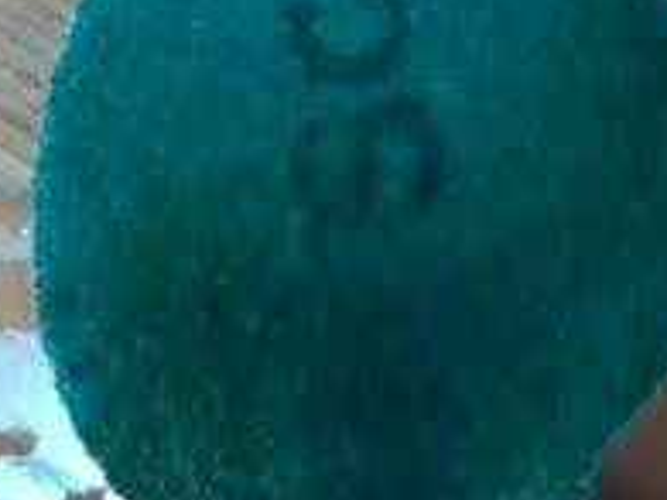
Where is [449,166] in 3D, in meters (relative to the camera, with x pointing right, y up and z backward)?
(0.008, 0.006, -0.076)

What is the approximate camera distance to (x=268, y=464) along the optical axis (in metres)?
0.075

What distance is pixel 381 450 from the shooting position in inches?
2.93

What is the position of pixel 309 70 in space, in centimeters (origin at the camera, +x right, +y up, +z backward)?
(-0.2, 1.3, -7.9)

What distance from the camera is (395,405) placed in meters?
0.075

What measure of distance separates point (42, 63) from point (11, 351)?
83 millimetres

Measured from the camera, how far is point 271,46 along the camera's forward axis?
0.263ft

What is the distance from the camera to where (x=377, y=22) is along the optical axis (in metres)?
0.080

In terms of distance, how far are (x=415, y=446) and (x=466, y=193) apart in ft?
0.057

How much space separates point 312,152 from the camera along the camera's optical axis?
7.7 centimetres

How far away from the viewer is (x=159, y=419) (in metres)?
0.080

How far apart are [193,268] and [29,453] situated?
0.265 meters

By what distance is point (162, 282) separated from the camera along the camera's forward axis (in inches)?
3.10

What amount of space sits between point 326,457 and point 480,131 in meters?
0.025

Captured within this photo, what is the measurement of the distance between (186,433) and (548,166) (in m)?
0.031

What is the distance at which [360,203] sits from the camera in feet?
0.248

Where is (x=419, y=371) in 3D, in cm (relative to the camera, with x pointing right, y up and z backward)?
(0.6, -0.8, -7.5)
